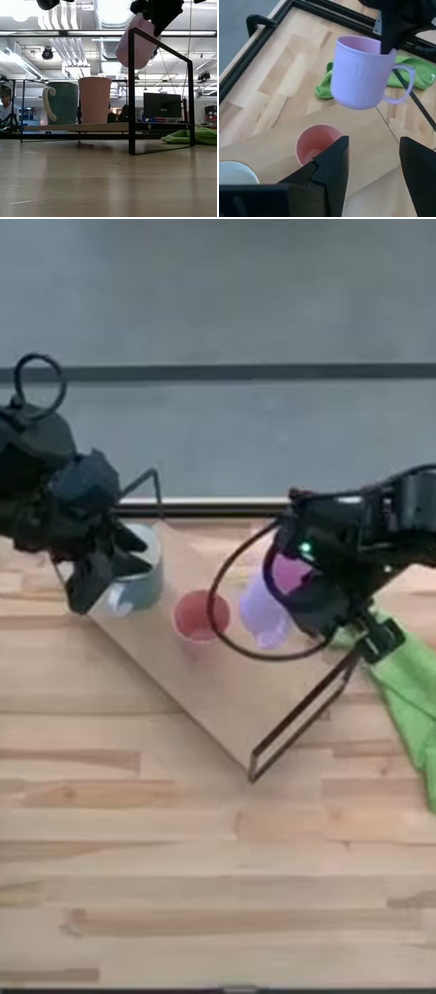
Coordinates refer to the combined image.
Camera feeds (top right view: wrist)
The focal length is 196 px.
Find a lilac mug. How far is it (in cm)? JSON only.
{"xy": [359, 72], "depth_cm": 25.3}
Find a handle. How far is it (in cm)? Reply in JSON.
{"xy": [401, 85], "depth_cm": 60.5}
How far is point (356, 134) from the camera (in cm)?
45.4
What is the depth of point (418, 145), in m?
0.092
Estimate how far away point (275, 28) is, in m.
0.588
